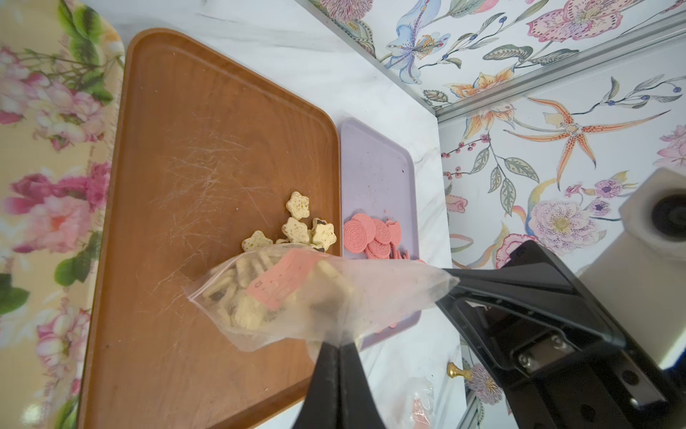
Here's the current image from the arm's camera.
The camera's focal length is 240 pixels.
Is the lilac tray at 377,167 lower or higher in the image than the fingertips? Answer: higher
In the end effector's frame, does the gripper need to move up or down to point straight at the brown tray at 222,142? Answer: up
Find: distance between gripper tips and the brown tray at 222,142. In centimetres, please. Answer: 20.0
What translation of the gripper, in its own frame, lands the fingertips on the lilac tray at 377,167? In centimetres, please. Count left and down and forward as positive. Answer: (-6.4, 3.9, 33.5)
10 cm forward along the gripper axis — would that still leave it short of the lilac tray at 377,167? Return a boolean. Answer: true
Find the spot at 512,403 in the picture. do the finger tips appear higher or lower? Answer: higher
